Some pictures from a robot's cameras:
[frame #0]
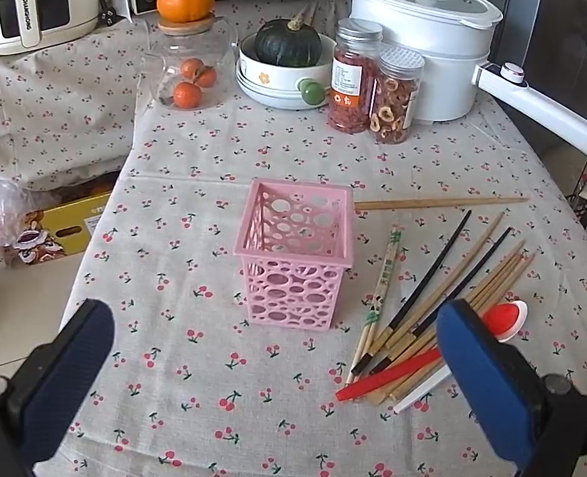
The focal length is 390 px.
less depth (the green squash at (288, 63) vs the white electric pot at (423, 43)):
white electric pot
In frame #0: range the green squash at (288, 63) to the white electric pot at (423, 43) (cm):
18.7
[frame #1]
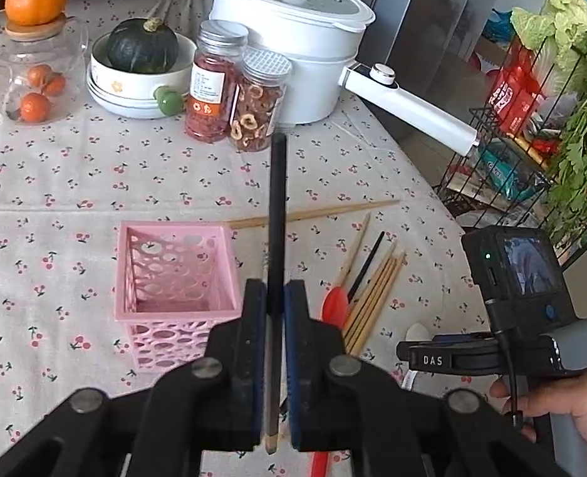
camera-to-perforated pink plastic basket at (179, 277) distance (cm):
29.5
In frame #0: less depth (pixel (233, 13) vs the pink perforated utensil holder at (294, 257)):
pink perforated utensil holder at (294, 257)
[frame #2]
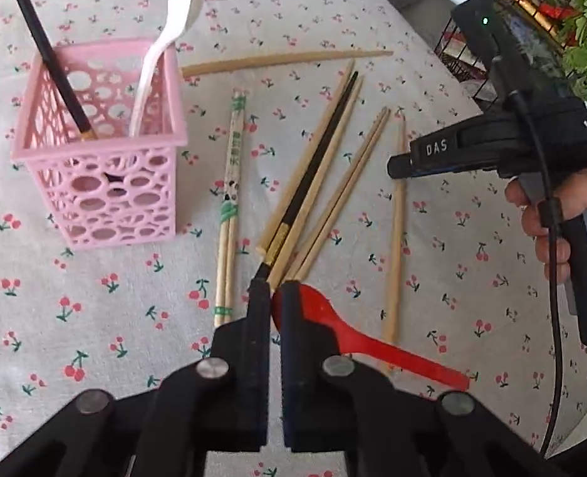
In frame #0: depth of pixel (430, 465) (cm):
23.9
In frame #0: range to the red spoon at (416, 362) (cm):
29.1
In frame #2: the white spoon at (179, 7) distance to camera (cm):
14.7
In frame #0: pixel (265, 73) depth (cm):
48.2
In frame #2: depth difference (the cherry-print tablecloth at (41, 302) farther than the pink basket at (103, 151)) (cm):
5.2
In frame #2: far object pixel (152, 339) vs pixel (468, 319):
pixel (468, 319)
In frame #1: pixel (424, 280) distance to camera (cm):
41.8
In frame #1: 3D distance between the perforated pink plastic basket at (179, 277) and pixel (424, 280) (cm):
26.8
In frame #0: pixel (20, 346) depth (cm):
57.3
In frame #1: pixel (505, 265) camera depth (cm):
22.2
